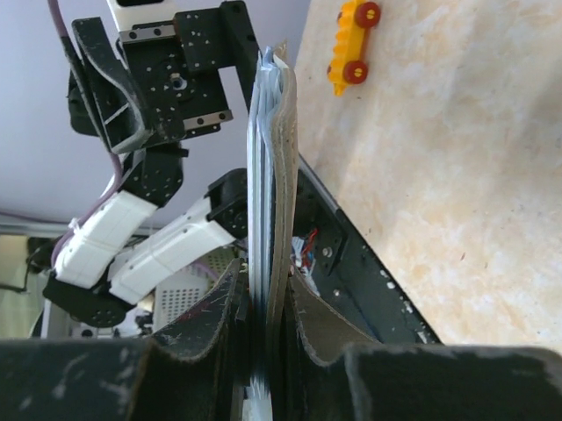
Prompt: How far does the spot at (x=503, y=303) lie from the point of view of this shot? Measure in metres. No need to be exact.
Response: Around 0.27 metres.

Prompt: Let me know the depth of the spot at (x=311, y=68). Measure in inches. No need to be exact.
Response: Around 24 inches.

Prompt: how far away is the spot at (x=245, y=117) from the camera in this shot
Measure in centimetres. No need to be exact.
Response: Around 78 centimetres.

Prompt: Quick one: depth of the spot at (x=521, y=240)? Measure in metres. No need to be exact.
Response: Around 0.26 metres.

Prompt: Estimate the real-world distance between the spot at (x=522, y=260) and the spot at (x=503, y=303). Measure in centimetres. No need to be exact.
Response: Around 3 centimetres.

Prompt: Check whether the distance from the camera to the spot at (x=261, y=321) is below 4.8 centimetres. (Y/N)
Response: N.

